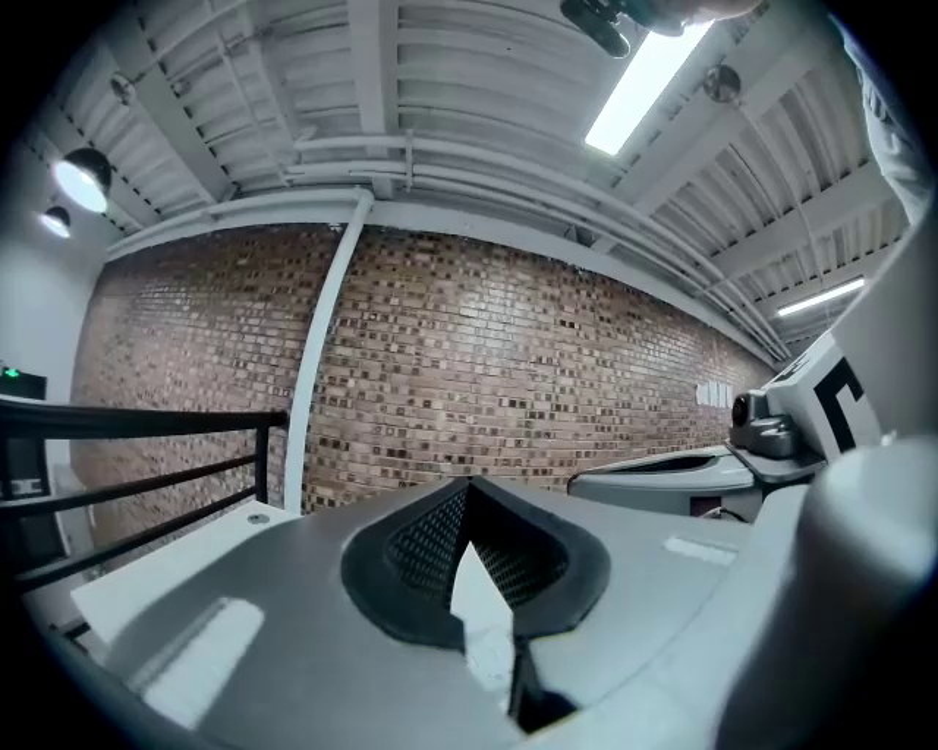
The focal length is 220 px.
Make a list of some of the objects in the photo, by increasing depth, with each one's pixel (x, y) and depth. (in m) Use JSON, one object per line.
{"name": "white pipe", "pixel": [301, 409], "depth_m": 0.979}
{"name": "white pipe", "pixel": [450, 186], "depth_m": 1.227}
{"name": "white pipe", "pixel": [317, 205], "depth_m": 1.282}

